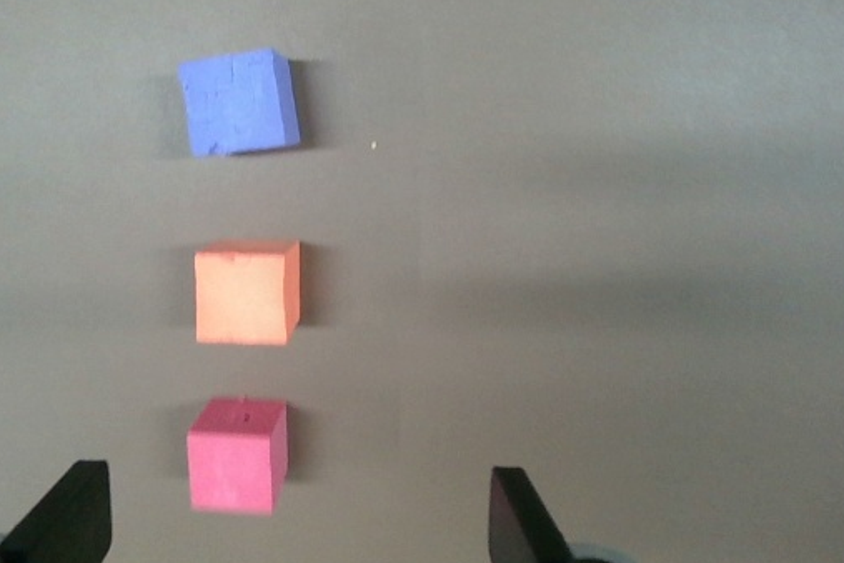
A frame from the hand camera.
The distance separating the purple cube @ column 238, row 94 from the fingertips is 291 millimetres.
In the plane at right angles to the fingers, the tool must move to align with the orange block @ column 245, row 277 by 52 millimetres to the left and 28 millimetres up.
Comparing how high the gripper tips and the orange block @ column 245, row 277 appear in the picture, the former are lower.
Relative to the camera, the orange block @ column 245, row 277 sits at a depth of 419 millimetres.
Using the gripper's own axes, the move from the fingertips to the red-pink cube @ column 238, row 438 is 61 millimetres to the left, 88 millimetres down and 277 millimetres forward.
